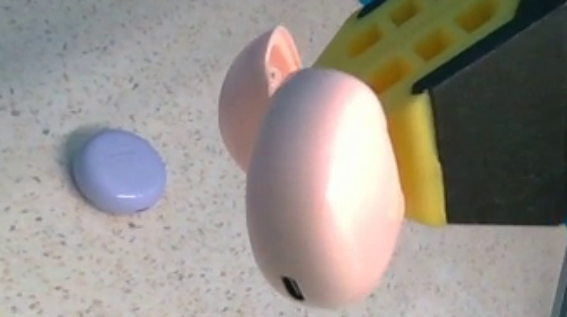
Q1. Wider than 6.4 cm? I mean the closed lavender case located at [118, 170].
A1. no

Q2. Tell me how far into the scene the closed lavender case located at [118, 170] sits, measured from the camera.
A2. about 35.3 cm

